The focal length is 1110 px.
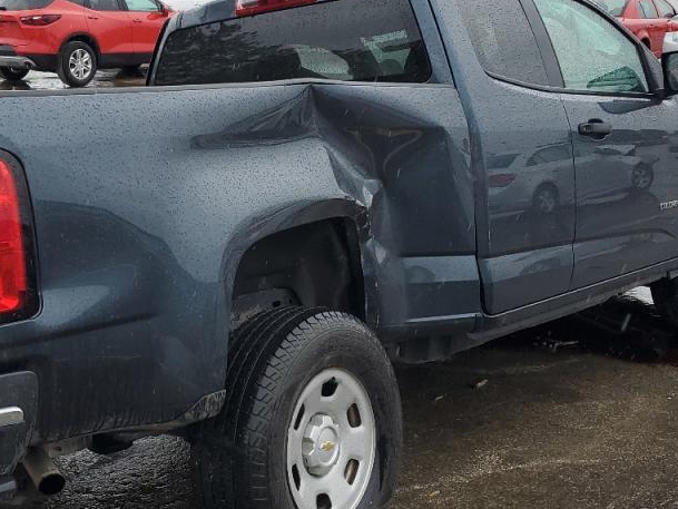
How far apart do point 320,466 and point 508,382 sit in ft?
7.20

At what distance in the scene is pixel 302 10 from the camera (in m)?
4.47

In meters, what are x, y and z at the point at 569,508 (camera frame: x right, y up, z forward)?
(0.82, -0.91, 4.07)

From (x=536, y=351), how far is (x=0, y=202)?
381 cm

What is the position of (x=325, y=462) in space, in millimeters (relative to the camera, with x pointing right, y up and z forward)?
(-43, -640, 3423)

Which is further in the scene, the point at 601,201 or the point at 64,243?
the point at 601,201

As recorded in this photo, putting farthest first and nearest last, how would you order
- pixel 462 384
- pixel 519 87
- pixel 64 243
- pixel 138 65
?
pixel 138 65 → pixel 462 384 → pixel 519 87 → pixel 64 243

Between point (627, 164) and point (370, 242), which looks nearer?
point (370, 242)

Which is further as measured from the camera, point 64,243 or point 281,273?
point 281,273

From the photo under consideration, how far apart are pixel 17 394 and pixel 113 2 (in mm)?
17324

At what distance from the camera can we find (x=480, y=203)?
4.06 metres

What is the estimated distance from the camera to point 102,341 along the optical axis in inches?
111

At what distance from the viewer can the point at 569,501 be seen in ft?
13.5

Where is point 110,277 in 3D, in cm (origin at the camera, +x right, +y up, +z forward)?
(-59, -6, 282)

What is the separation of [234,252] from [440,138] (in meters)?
1.13

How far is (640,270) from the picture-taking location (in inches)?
201

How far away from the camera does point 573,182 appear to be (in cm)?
456

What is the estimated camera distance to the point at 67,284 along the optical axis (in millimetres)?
2743

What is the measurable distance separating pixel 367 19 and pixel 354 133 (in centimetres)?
75

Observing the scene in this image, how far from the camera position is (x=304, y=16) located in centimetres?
446

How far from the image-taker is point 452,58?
411cm

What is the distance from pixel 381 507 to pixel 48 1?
1648 centimetres

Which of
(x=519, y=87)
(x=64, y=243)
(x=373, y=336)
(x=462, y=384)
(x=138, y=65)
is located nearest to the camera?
(x=64, y=243)
